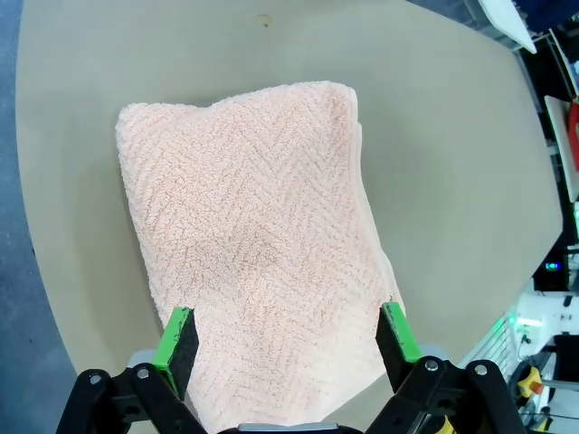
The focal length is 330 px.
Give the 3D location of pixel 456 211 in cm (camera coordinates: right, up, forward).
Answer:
(24.9, 1.6, 44.3)

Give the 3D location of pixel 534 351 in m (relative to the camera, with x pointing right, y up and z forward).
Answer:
(0.758, -0.398, 0.751)

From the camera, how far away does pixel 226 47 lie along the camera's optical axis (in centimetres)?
29.1

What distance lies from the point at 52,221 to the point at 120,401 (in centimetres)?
18.1

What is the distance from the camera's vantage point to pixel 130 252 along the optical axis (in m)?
0.233

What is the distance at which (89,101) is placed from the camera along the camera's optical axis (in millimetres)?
225

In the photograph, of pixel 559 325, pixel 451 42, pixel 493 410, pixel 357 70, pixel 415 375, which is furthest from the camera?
pixel 559 325

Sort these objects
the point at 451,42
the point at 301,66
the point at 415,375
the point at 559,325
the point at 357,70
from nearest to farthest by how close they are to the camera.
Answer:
1. the point at 415,375
2. the point at 301,66
3. the point at 357,70
4. the point at 451,42
5. the point at 559,325

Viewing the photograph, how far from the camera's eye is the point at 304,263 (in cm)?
24.6

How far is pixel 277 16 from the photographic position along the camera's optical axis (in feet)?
1.068

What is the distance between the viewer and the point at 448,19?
0.548 m

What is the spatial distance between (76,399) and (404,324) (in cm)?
12.0

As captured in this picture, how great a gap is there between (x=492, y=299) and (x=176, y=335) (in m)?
0.548

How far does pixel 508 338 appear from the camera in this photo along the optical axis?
771 millimetres

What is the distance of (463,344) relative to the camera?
42.6cm

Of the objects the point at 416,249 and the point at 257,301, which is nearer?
the point at 257,301

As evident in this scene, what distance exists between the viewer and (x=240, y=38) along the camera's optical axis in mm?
300

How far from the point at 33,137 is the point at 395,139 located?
0.391 meters

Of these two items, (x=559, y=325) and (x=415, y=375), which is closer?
(x=415, y=375)

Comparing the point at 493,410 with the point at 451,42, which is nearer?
the point at 493,410

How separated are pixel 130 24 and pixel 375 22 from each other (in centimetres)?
34.4

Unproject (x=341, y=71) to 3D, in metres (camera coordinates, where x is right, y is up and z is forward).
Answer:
(0.064, 0.179, 0.361)

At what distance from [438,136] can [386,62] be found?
13.2cm
